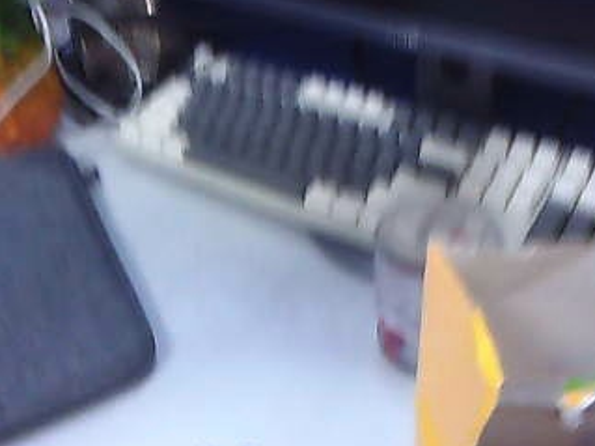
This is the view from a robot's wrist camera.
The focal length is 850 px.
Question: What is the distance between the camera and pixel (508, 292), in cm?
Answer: ~25.1 cm

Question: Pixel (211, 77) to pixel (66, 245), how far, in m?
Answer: ~0.213 m

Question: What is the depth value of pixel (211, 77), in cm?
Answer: ~75.9 cm

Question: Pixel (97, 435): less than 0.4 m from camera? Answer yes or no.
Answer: No

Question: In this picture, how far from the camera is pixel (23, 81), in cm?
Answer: ~71.2 cm

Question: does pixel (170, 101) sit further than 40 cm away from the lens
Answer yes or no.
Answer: Yes

